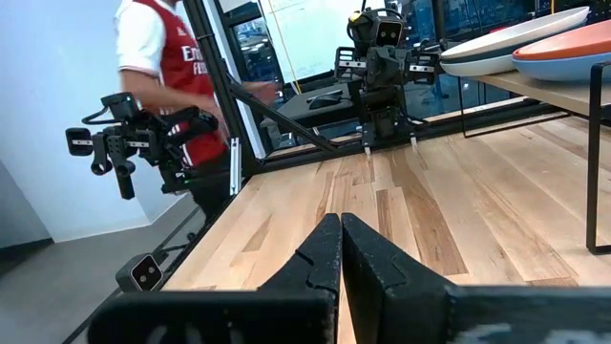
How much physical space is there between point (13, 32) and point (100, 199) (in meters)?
1.471

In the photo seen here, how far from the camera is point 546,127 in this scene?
1.997 ft

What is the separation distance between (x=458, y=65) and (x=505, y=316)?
0.516 m

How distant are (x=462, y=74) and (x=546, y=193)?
20.9 centimetres

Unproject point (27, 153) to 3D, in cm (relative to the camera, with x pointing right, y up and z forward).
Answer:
(-257.6, 17.9, 278.2)

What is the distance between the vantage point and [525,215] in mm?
382

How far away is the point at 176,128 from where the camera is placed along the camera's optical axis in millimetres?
840

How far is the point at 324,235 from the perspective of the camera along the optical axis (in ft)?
0.278

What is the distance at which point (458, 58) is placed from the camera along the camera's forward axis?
0.470 metres

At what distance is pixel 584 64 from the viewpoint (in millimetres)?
275

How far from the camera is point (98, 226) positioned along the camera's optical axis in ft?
9.979

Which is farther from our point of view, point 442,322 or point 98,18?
point 98,18

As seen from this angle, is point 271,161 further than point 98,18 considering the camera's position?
No

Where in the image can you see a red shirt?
(163, 57)

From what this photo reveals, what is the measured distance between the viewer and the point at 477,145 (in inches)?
24.20

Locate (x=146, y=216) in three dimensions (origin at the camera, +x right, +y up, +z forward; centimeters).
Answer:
(-157.4, -41.2, 294.5)

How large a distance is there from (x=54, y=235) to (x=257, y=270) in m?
3.777
